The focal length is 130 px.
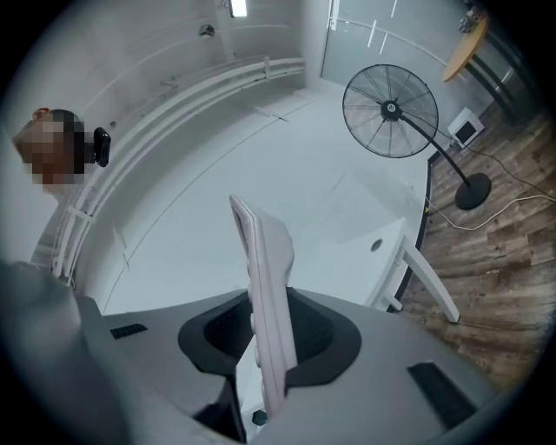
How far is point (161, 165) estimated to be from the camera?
125.9 centimetres

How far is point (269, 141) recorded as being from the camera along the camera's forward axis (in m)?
1.268

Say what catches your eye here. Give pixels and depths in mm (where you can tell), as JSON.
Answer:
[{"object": "table", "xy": [373, 265], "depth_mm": 388}, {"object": "calculator", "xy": [267, 279]}]

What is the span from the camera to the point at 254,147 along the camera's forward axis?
1.244 metres

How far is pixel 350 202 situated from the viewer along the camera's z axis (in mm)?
1019

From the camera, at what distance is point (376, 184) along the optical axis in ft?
3.526

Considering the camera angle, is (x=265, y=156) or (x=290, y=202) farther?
(x=265, y=156)

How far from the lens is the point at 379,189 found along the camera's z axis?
106.0cm

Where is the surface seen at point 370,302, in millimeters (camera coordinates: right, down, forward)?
(266, 230, 290)

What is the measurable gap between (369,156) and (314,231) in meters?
1.117

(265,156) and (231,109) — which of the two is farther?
(231,109)

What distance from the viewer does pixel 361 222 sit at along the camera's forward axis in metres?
0.963

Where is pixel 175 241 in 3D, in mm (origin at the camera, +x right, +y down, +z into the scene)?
(-848, 163, 942)

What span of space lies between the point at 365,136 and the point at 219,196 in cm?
132.6

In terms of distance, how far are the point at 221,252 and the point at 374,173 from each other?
160.5 cm

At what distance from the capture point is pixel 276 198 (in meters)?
1.049

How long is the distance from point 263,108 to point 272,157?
1062 mm
